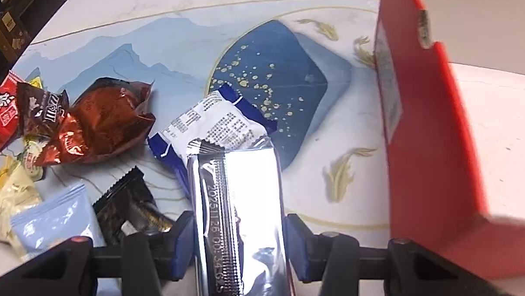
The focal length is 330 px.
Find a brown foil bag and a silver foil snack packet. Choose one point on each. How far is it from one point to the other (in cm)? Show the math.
Brown foil bag: at (109, 119), depth ≈ 21.3 cm
Silver foil snack packet: at (235, 188), depth ≈ 14.1 cm
Difference in the image plane ≈ 9.7 cm
Depth difference = 21.3 - 14.1 = 7.2 cm
Distance = √(difference in the image plane² + depth difference²) = √(9.7² + 7.2²) = 12.1 cm
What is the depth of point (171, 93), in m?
0.281
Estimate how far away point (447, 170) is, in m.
0.107
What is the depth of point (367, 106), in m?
0.243
